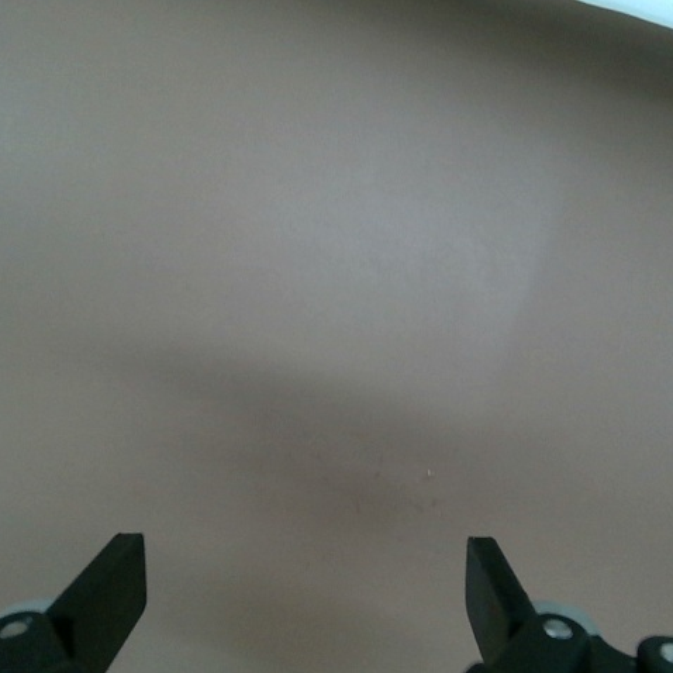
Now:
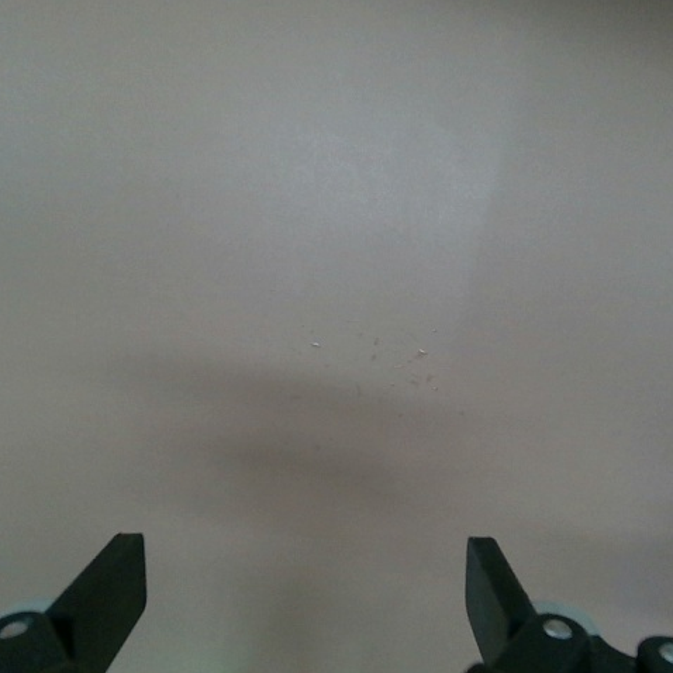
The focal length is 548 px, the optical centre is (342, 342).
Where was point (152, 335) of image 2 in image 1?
[147, 425]
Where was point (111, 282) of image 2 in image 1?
[111, 365]
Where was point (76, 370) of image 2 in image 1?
[64, 452]
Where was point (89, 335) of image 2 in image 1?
[81, 417]
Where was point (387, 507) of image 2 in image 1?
[376, 634]
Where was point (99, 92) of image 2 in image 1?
[121, 172]
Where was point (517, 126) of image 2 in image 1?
[552, 246]
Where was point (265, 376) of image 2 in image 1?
[260, 480]
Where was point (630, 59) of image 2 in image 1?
out of view
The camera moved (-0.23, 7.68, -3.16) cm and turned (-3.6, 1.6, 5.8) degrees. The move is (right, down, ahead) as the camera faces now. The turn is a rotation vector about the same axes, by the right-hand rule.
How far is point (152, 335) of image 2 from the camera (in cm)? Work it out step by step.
Same point in image 1: (147, 425)
Lens distortion: small
Corrected for the turn = (147, 425) rotated by (3.6, -1.6, -5.8) degrees = (139, 411)
Shift in y = 411 - 335 = 76 px
Pixels from centre = 411 - 342 = 69 px
Depth = (focal length × move down - pixels from centre × move ahead) / shift = (548 × 7.68 - 69 × (-3.16)) / 76 = (4208.64 - (-218.04)) / 76 = 4426.68 / 76 = 58.2 cm
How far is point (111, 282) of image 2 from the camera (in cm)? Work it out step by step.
Same point in image 1: (111, 365)
Lens distortion: small
Corrected for the turn = (111, 365) rotated by (3.6, -1.6, -5.8) degrees = (95, 355)
Shift in y = 355 - 282 = 73 px
Pixels from centre = 355 - 342 = 13 px
Depth = (focal length × move down - pixels from centre × move ahead) / shift = (548 × 7.68 - 13 × (-3.16)) / 73 = (4208.64 - (-41.08)) / 73 = 4249.72 / 73 = 58.2 cm
